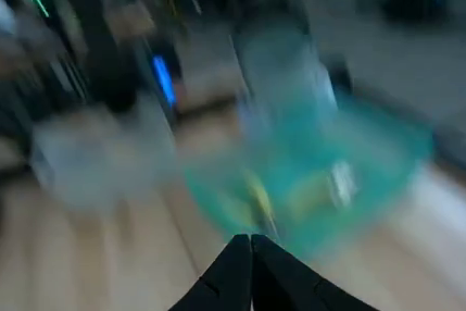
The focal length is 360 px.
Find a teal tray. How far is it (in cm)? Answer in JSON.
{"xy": [355, 135], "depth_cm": 49.7}
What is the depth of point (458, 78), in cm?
217.8
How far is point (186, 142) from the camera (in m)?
0.595
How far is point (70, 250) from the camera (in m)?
0.449
